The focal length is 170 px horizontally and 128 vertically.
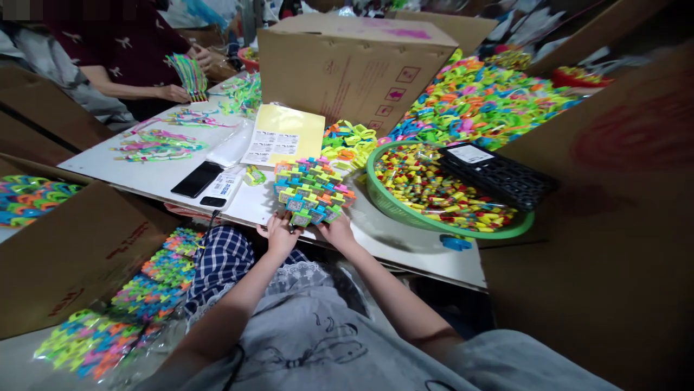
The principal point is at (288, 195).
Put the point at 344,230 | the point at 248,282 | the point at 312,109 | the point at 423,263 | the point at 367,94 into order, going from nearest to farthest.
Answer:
the point at 248,282
the point at 344,230
the point at 423,263
the point at 367,94
the point at 312,109

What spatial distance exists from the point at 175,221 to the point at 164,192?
0.496 m

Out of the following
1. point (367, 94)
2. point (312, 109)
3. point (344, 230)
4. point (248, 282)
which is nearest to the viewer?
point (248, 282)

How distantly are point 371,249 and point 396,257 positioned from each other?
0.062 metres

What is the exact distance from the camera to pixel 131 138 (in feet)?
1.889

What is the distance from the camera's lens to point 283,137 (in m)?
0.586

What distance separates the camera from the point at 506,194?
0.324 meters

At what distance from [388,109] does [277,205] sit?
0.580m

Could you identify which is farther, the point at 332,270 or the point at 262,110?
the point at 262,110

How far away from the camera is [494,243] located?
0.423 m

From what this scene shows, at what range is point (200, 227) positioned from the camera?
0.966 metres

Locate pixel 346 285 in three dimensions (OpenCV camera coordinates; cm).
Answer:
(14.5, 30.0, 42.6)

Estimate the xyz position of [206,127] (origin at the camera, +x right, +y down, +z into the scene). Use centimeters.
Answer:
(-32.6, -35.4, 66.8)

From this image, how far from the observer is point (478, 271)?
0.413m

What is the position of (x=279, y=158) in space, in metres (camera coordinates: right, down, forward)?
(-0.029, -0.153, 0.537)

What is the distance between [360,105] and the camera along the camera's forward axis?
0.585 m

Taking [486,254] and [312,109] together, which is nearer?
[486,254]

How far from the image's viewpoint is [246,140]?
595 mm

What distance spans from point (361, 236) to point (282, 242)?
0.671 feet

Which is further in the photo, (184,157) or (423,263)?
(184,157)

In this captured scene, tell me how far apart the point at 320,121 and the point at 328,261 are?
2.069 ft

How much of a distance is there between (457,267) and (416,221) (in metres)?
0.228

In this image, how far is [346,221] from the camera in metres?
0.392
